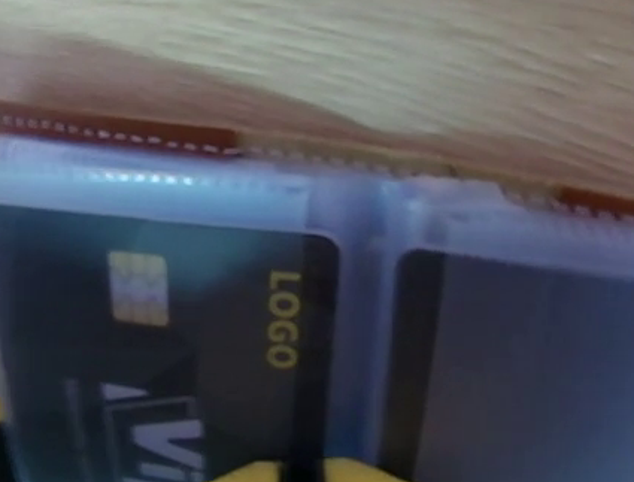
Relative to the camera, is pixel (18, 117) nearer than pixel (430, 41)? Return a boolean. false
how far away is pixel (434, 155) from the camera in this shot Maybe 8.2 centimetres.
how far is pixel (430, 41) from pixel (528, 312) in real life Somewhere around 3.6 centimetres.
